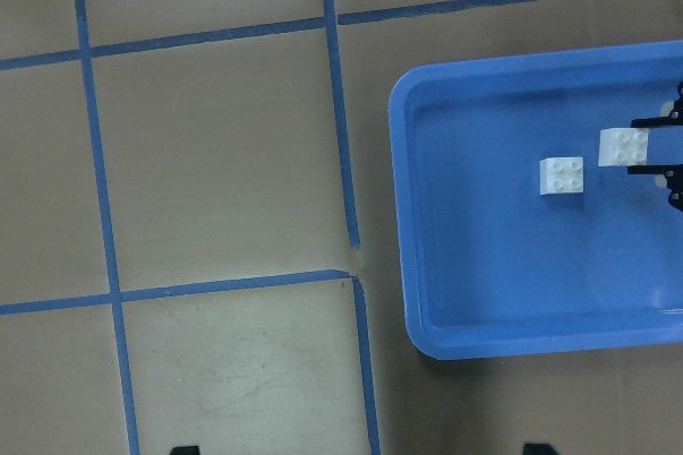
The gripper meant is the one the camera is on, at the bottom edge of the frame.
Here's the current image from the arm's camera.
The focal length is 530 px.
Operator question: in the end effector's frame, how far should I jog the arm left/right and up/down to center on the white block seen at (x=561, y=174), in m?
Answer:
Right by 0.199 metres, then up by 0.100 metres.
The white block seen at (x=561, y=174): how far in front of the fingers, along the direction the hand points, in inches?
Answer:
12.9 inches.
